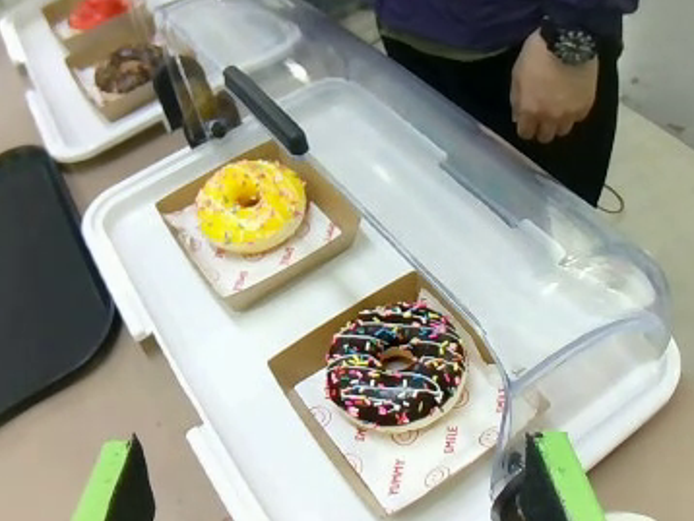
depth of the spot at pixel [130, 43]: 839 mm.
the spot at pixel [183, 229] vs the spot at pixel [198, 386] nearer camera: The spot at pixel [198, 386].
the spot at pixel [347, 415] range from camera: 452 mm.
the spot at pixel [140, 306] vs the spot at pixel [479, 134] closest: The spot at pixel [479, 134].
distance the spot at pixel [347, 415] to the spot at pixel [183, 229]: 245 mm.
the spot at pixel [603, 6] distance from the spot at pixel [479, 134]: 240 mm.
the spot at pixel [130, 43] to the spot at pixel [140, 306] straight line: 445 mm.
